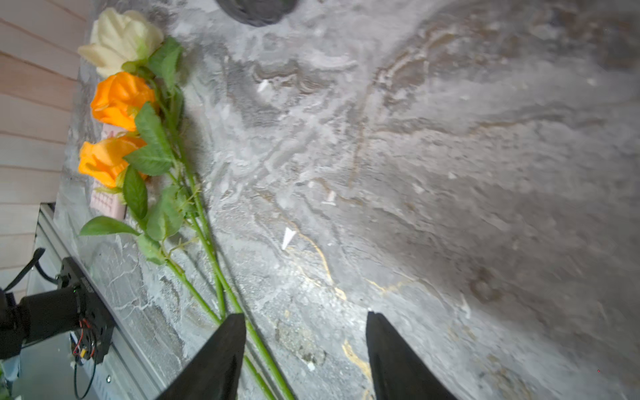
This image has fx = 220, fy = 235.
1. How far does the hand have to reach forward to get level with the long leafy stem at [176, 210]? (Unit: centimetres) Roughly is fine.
15
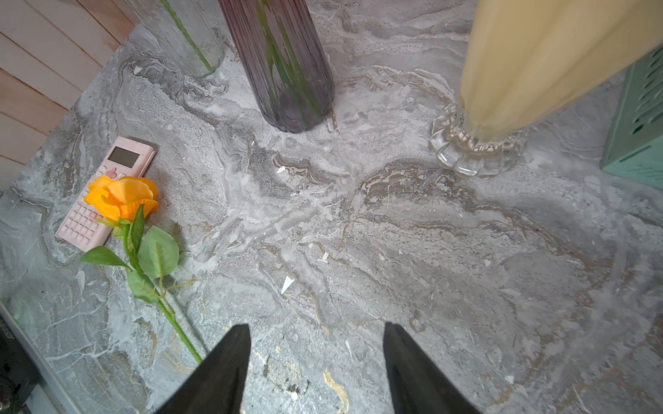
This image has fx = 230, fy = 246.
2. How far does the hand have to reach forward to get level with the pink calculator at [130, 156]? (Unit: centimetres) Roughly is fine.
28
